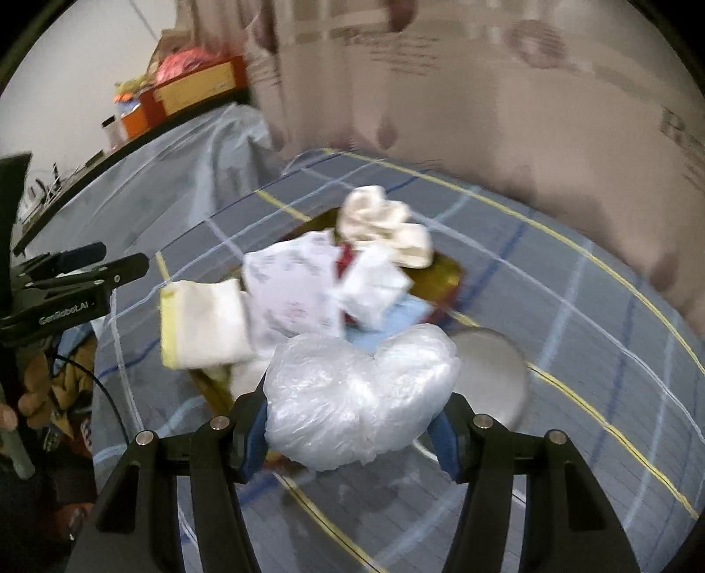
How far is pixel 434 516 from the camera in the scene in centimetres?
14.4

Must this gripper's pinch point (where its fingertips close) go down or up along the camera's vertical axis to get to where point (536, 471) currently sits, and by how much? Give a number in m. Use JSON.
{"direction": "down", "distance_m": 0.017}

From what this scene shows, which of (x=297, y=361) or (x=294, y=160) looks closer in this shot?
(x=297, y=361)

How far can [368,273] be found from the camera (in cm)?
20.9

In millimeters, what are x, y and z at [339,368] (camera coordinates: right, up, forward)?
(-4, -23, 91)

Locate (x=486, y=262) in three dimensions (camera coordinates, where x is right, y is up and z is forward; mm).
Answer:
(164, 45, 298)

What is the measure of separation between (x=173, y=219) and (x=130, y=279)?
2.401 feet

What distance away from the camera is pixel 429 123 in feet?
1.254

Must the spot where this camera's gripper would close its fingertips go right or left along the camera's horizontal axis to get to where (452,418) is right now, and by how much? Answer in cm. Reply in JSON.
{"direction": "right", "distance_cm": 3.2}

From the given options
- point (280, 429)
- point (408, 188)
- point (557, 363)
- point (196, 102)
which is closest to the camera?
point (280, 429)

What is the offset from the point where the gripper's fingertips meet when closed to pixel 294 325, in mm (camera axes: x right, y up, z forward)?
(-41, 18, 63)

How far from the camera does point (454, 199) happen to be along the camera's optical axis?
0.387 m

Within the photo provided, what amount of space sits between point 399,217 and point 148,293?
1.187 ft

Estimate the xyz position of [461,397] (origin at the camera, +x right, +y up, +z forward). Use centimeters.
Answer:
(4.1, -3.6, 9.0)

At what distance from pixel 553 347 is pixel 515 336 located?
4.8 centimetres

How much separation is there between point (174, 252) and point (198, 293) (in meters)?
0.273

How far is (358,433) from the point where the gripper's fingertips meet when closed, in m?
0.048

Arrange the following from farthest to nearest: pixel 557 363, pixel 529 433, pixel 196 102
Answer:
1. pixel 196 102
2. pixel 557 363
3. pixel 529 433

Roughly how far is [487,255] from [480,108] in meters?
0.229

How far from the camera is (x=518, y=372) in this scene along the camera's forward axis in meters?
0.171

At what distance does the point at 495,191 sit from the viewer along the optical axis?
37.4cm

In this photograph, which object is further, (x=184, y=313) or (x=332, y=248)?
(x=332, y=248)

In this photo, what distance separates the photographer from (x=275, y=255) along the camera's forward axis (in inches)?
8.62

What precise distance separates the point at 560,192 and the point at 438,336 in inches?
14.58

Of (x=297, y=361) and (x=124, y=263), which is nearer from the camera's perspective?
(x=297, y=361)

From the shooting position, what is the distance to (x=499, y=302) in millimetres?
261

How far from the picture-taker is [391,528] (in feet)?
0.467
